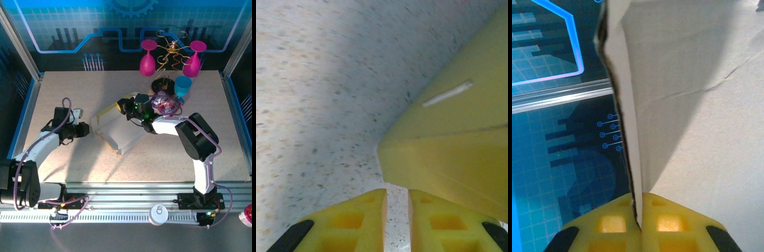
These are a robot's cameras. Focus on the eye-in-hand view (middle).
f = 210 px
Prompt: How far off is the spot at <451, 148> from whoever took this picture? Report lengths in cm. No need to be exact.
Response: Along the camera's viewing axis, the spot at <451, 148> is 9cm out.

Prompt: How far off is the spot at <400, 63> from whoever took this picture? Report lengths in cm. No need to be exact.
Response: Along the camera's viewing axis, the spot at <400, 63> is 19cm out.

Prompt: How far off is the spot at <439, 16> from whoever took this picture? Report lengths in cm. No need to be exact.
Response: Along the camera's viewing axis, the spot at <439, 16> is 21cm out.

